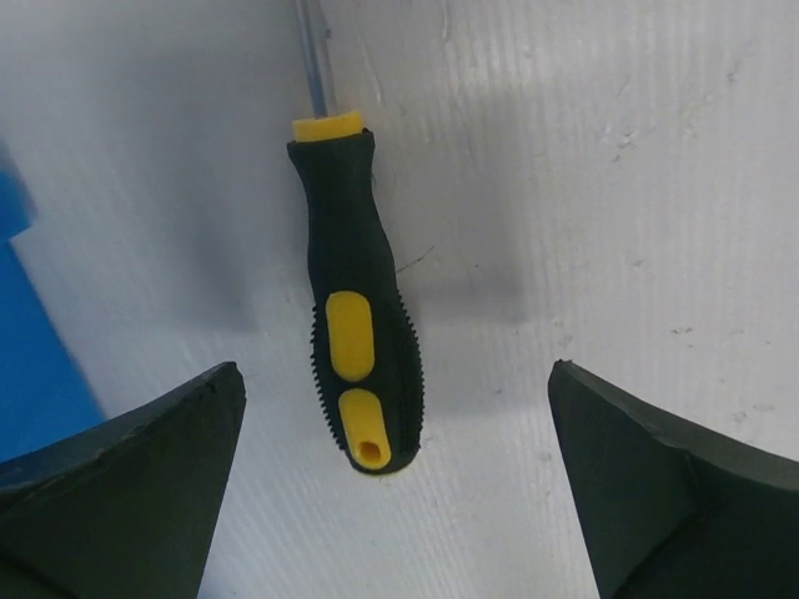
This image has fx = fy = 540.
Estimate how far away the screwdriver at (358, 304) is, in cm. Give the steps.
True size ≈ 10.5 cm
Opposite edges: (330, 89), (381, 475)
Apparent size = sqrt((381 - 330)^2 + (475 - 89)^2) = 389 px
Distance = focal length * true size / apparent size = 540 * 10.5 / 389 = 14.6 cm
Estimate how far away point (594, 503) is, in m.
0.11
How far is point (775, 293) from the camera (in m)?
0.17
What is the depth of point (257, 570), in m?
0.21
